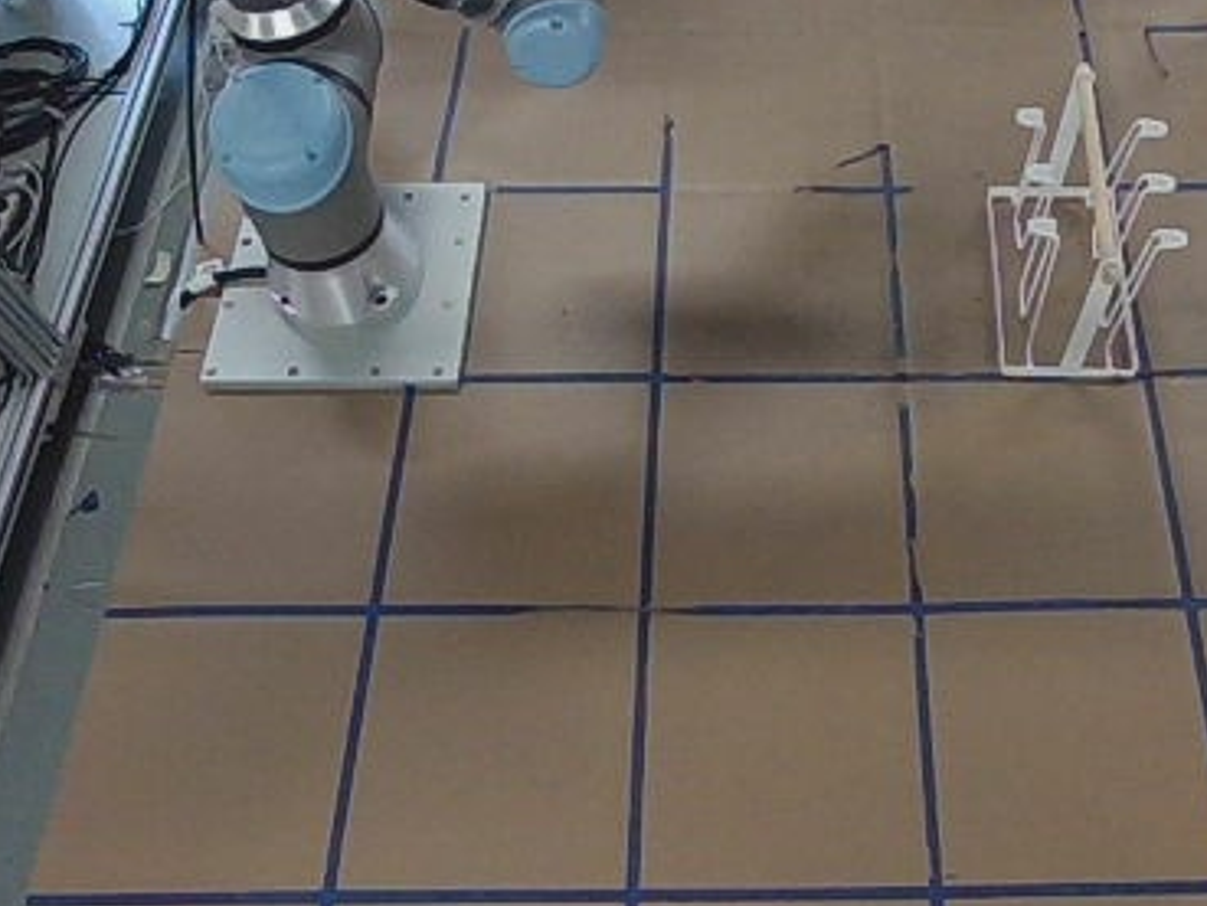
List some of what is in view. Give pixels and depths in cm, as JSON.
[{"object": "white wire cup rack", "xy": [1081, 305], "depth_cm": 107.4}]
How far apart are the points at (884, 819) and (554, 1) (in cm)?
68.6
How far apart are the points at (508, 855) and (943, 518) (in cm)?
46.9
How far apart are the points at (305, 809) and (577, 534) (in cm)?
31.5
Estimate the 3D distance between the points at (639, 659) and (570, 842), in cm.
15.9
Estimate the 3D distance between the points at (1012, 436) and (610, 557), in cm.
39.3
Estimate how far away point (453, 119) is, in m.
1.345
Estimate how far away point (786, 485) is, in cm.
112.0
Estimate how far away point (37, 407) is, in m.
1.940
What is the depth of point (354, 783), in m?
0.984
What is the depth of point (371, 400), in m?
1.168
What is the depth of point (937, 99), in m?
1.355
